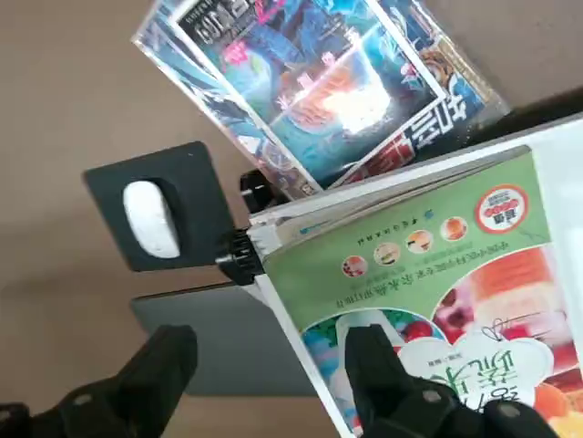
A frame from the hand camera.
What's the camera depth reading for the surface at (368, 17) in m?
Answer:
0.292
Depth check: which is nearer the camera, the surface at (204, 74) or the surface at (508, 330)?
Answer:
surface at (508, 330)
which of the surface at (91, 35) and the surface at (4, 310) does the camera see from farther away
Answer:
surface at (4, 310)
